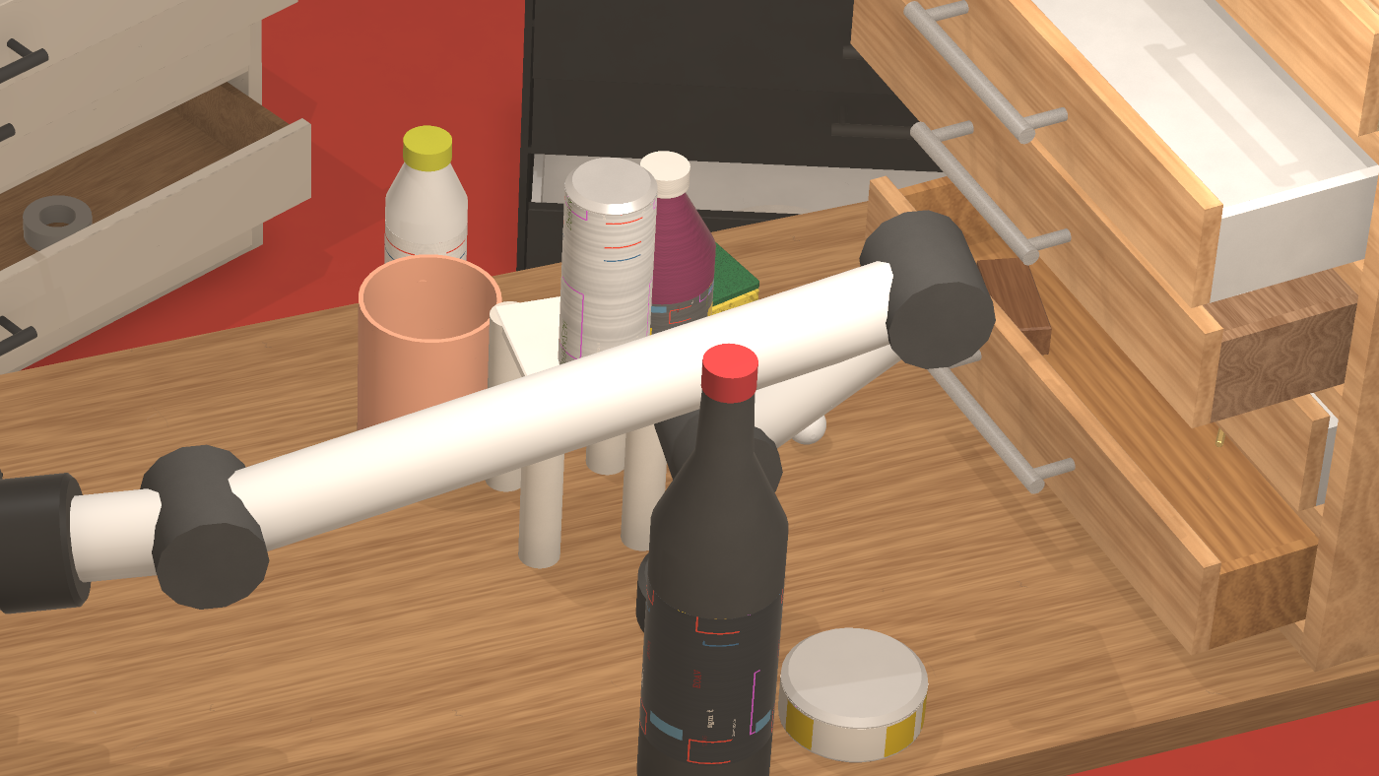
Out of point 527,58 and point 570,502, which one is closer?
point 570,502

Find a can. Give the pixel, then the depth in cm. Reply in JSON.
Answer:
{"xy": [606, 257], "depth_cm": 293.0}

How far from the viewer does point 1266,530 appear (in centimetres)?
309.2

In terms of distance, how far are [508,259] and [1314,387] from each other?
5.884 feet

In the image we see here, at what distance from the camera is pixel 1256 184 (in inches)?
114.58

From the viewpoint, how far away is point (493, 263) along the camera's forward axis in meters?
4.620

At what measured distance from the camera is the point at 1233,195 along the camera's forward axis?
2901 millimetres

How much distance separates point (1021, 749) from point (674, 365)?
1.030ft

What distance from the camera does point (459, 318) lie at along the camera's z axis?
313.7 centimetres

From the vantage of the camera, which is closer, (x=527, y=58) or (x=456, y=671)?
(x=456, y=671)

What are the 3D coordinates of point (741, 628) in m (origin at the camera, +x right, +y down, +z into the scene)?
(0.028, 0.132, 2.817)

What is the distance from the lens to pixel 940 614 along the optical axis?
9.999 ft

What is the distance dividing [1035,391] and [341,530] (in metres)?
0.427

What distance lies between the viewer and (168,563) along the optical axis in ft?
9.197

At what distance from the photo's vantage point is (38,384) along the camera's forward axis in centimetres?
317.6

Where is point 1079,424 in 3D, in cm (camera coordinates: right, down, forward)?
(23.2, 2.2, 305.7)

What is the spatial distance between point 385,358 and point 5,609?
1.108ft

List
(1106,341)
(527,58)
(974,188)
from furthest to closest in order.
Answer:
(527,58), (1106,341), (974,188)
